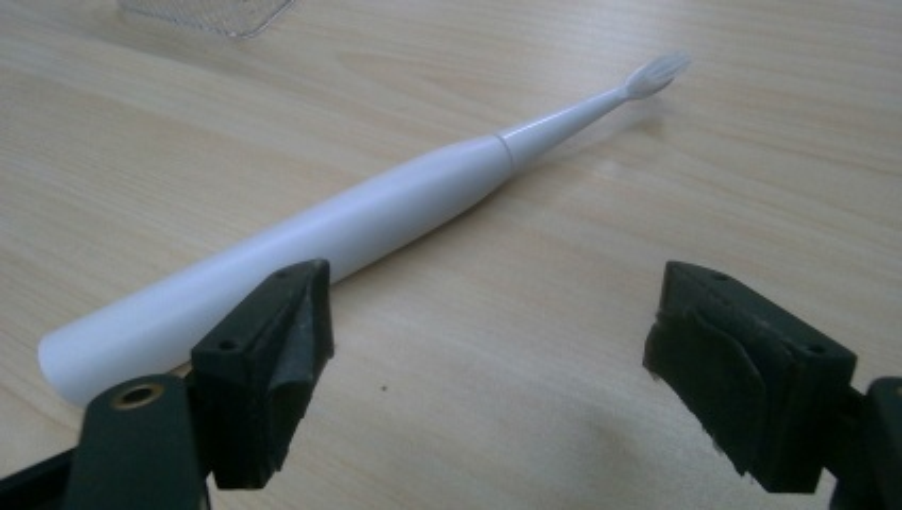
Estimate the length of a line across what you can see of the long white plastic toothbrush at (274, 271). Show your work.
Real span ≈ 23.3 cm
Endpoints: (50, 380), (669, 81)
Span in pixels = √((669 − 50)² + (380 − 81)²) = 687 px
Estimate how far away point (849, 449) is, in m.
0.064
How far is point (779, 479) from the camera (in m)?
0.069
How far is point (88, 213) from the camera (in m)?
0.186
